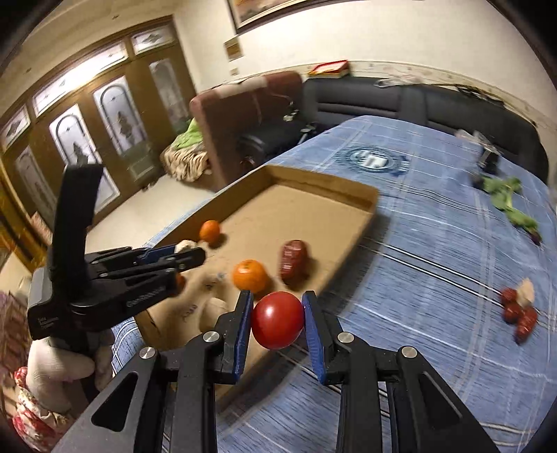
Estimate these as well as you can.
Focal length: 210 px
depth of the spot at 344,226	25.9 centimetres
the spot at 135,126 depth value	221.6 centimetres
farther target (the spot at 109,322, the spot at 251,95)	The spot at 251,95
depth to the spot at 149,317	20.6 centimetres
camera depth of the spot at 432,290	17.4 centimetres
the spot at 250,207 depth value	32.9 centimetres
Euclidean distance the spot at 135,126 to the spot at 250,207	311.8 centimetres
